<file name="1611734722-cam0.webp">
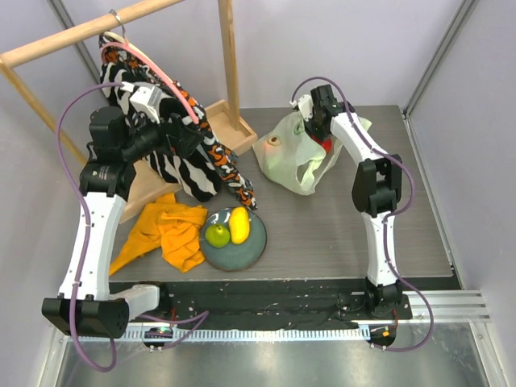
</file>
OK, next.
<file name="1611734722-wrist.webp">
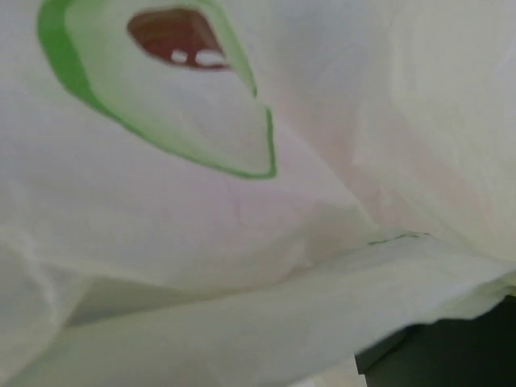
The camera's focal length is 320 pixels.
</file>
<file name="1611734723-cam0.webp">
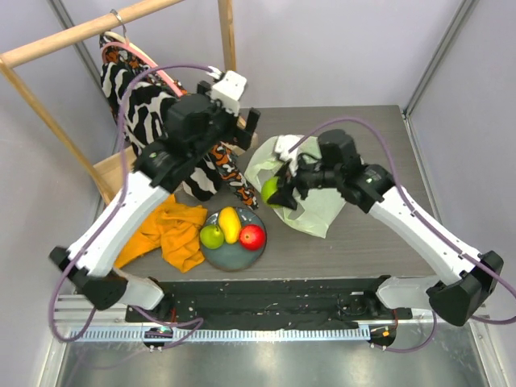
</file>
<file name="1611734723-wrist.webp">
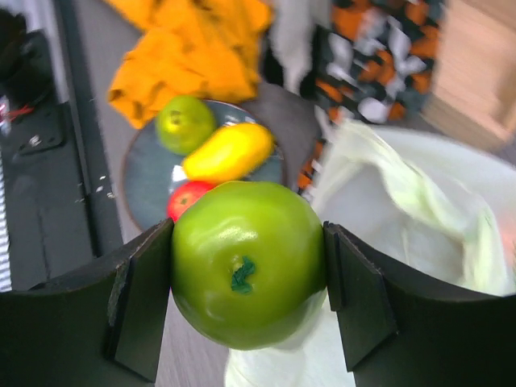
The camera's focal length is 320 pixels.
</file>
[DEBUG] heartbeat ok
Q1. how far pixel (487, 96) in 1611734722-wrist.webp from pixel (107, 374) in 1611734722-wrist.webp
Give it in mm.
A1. 335

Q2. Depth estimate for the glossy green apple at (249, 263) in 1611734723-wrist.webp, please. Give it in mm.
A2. 118

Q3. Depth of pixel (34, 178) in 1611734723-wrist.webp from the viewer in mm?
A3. 431

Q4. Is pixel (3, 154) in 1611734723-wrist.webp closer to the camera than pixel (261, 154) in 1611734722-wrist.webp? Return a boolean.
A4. False

